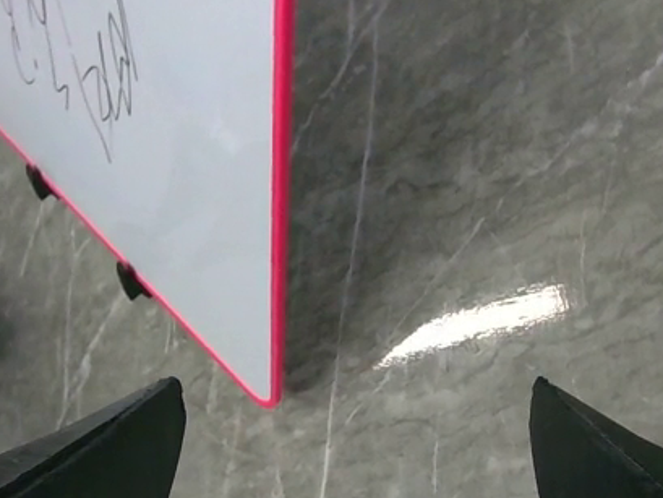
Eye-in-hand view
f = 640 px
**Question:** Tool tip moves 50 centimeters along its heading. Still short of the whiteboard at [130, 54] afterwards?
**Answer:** No.

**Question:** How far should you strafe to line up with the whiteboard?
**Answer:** Left 11.6 centimeters.

